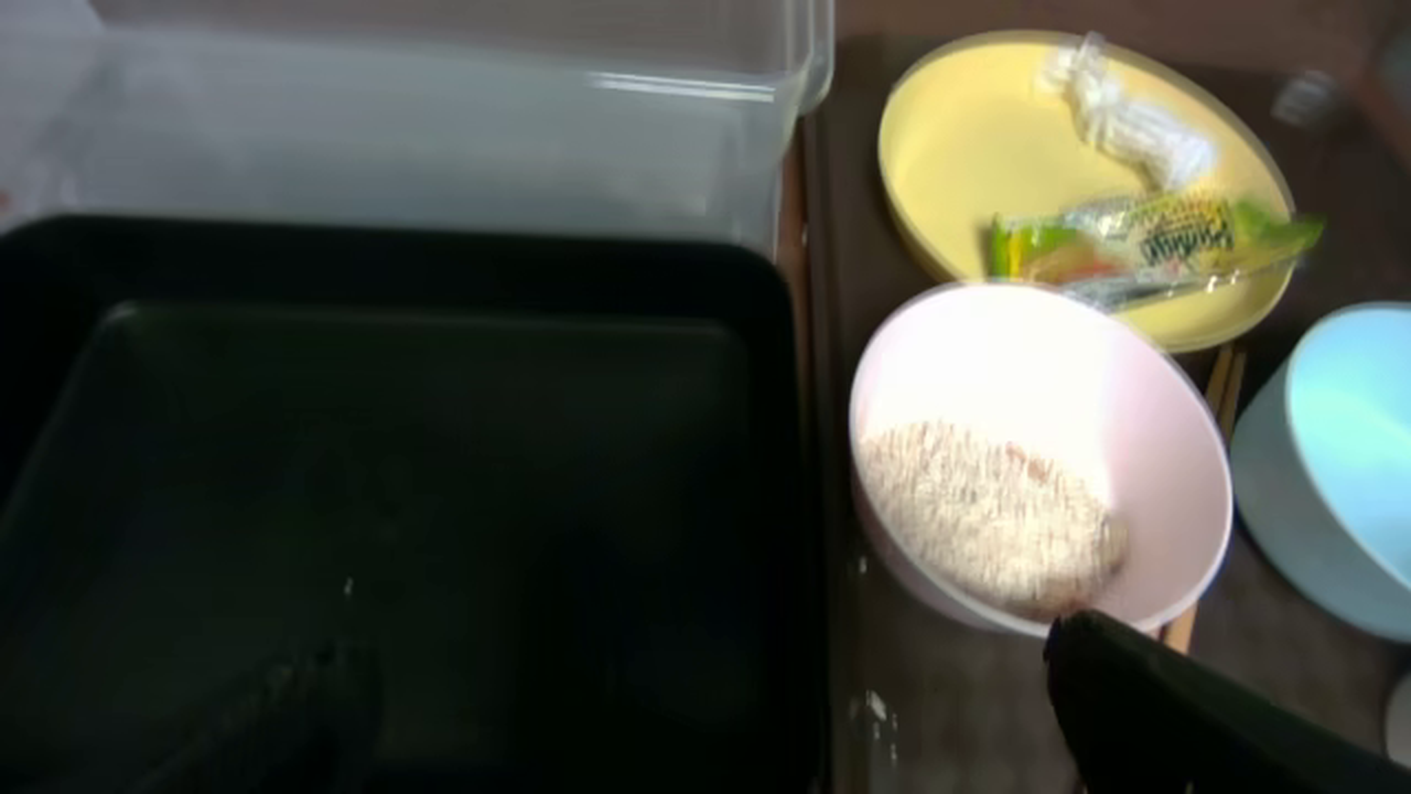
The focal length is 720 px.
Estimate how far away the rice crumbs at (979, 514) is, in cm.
23.4
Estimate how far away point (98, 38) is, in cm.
20.0
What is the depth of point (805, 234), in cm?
31.4
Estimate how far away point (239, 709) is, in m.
0.07
